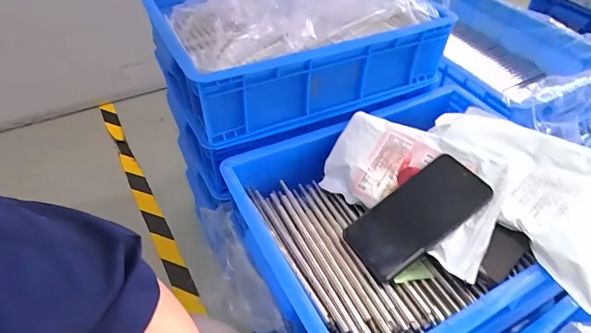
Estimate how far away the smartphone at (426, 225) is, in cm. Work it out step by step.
Edges: (360, 260), (472, 172)
True span across the line of sight: about 16.1 cm
Span in the image = sqrt((472 - 360)^2 + (260 - 172)^2) = 142 px
Focal length: about 390 px
Depth = focal length * true span / span in the image = 390 * 16.1 / 142 = 44.2 cm
